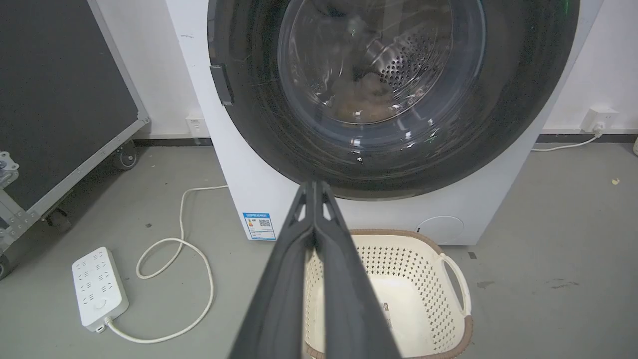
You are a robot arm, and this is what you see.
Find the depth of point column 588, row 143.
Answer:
98.1 cm from the camera.
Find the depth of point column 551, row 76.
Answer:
31.2 cm from the camera.
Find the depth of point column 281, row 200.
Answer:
57.3 cm from the camera.
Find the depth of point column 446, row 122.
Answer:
40.4 cm from the camera.
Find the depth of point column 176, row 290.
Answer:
61.5 cm from the camera.
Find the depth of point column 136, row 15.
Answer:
83.6 cm from the camera.
